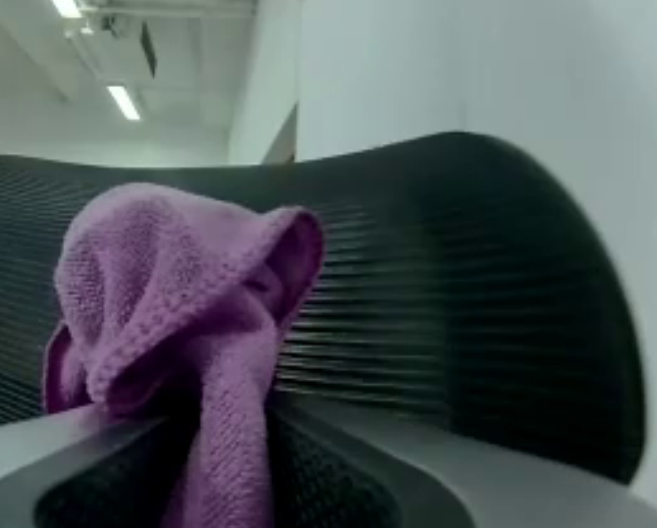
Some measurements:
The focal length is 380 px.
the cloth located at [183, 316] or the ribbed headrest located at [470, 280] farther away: the ribbed headrest
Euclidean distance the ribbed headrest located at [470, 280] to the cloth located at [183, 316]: 8.8 cm
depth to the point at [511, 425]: 10.8 cm
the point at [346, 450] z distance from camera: 7.8 cm
